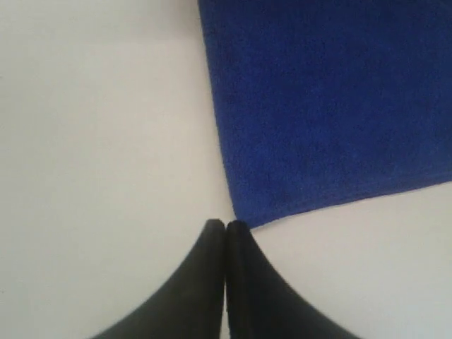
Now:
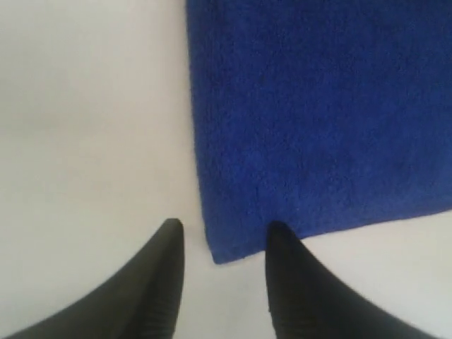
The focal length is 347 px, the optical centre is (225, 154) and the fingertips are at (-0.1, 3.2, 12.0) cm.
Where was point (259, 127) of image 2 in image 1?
[265, 130]
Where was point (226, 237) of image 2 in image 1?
[248, 210]
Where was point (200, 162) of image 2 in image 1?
[224, 157]
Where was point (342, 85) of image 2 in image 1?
[327, 94]
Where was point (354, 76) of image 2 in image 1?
[335, 86]
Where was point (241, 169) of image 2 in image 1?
[255, 161]
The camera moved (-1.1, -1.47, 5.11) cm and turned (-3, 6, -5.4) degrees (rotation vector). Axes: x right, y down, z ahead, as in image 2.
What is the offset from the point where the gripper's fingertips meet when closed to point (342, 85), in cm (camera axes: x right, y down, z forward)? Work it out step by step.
Match in image 1: (327, 94)
Lens distortion: small
Corrected for the turn = (327, 94) rotated by (3, -6, 5.4) degrees = (295, 85)
Disparity in x = 295 - 342 = -47 px
Pixels from centre = 295 - 225 = 70 px
Depth = (focal length * move right - pixels from centre * move ahead) / disparity = (347 * (-1.1) - 70 * 5.11) / (-47) = (-381.7 - 357.7) / (-47) = -739.4 / (-47) = 15.7 cm
Right of the camera = (x - centre x) * depth / focal length = (342 - 225) * 15.7 / 347 = 5.3 cm
Down from the camera = (y - centre y) * depth / focal length = (85 - 154) * 15.7 / 347 = -3.1 cm
Offset = (right, down, depth) - fingertips = (5.3, -3.1, 15.7) - (-0.1, 3.2, 12.0) = (5.4, -6.3, 3.7) cm
Would the fingertips close on that exact spot? no
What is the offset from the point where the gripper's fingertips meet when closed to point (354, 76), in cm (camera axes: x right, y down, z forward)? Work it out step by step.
Match in image 1: (335, 86)
Lens distortion: small
Corrected for the turn = (335, 86) rotated by (3, -6, 5.4) degrees = (304, 78)
Disparity in x = 304 - 354 = -50 px
Pixels from centre = 304 - 225 = 79 px
Depth = (focal length * move right - pixels from centre * move ahead) / disparity = (347 * (-1.1) - 79 * 5.11) / (-50) = (-381.7 - 403.69) / (-50) = -785.39 / (-50) = 15.7 cm
Right of the camera = (x - centre x) * depth / focal length = (354 - 225) * 15.7 / 347 = 5.8 cm
Down from the camera = (y - centre y) * depth / focal length = (76 - 154) * 15.7 / 347 = -3.5 cm
Offset = (right, down, depth) - fingertips = (5.8, -3.5, 15.7) - (-0.1, 3.2, 12.0) = (5.9, -6.7, 3.7) cm
Would the fingertips close on that exact spot? no
